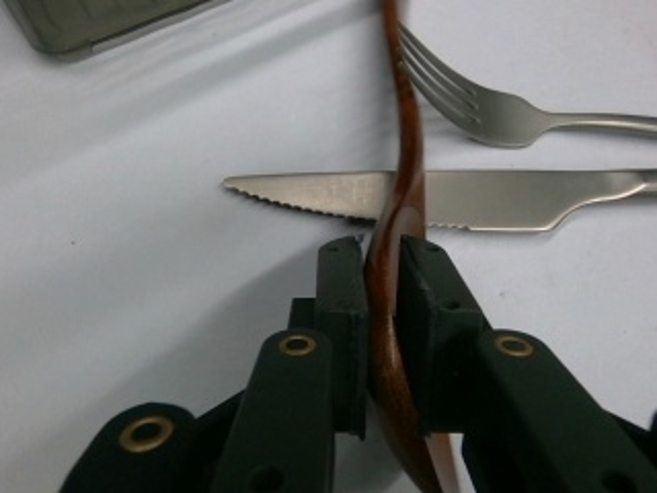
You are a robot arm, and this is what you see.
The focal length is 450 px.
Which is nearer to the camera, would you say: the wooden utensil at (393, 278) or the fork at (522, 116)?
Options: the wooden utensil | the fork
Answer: the wooden utensil
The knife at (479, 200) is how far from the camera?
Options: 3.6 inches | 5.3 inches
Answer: 5.3 inches
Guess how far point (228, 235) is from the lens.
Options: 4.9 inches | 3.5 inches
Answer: 4.9 inches
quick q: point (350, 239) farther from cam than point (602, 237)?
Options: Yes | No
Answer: No
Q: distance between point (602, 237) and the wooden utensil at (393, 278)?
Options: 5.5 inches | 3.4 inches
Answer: 3.4 inches
